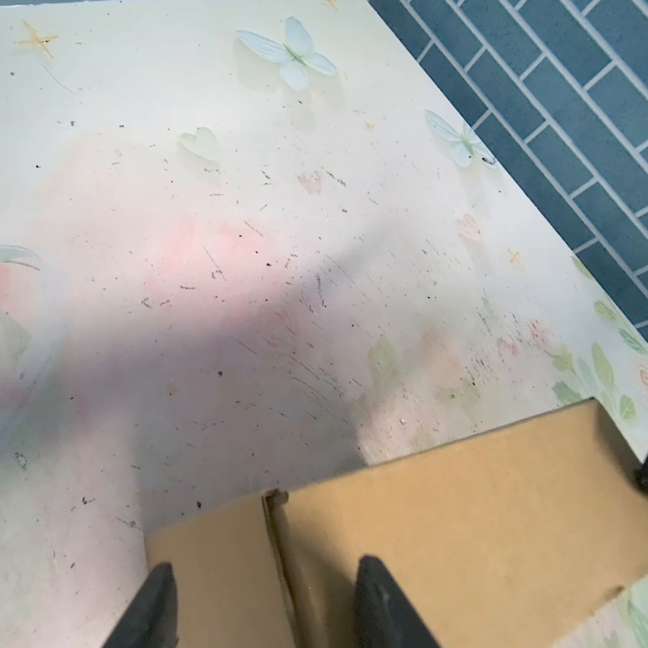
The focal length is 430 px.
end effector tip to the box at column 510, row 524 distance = 7.8 centimetres
